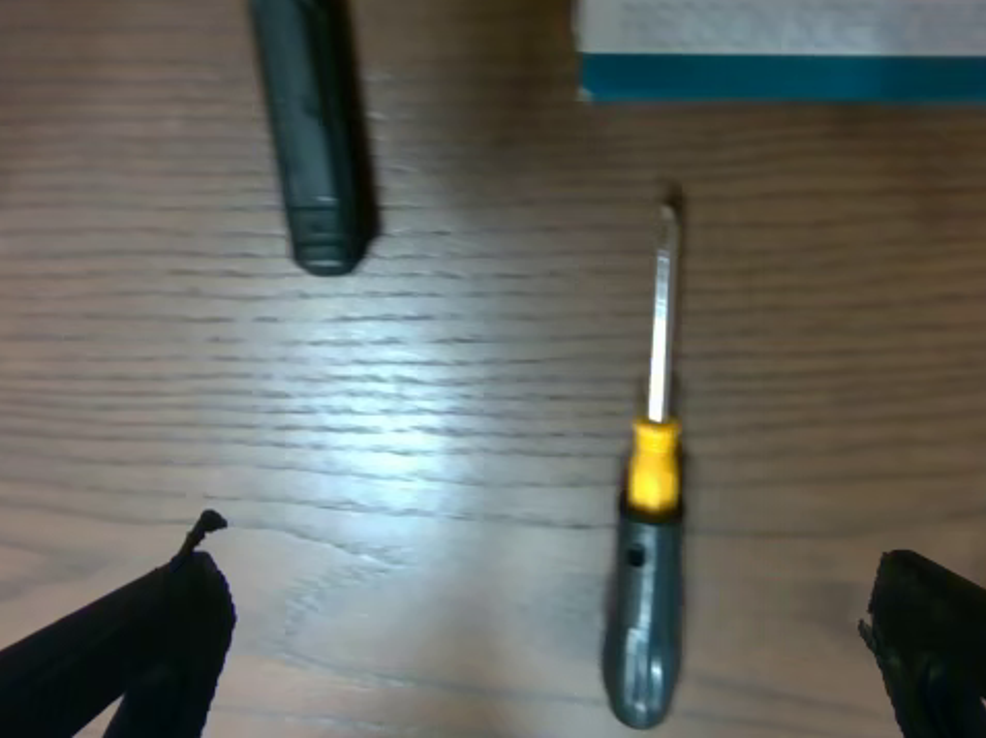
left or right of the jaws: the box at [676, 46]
Right
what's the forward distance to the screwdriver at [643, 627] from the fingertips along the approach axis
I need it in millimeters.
About 59 millimeters
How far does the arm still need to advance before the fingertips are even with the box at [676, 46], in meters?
About 0.054 meters
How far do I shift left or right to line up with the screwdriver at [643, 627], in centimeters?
Right: 2.6 centimeters
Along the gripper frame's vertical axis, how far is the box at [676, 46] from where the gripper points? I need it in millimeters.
Up: 73 millimeters
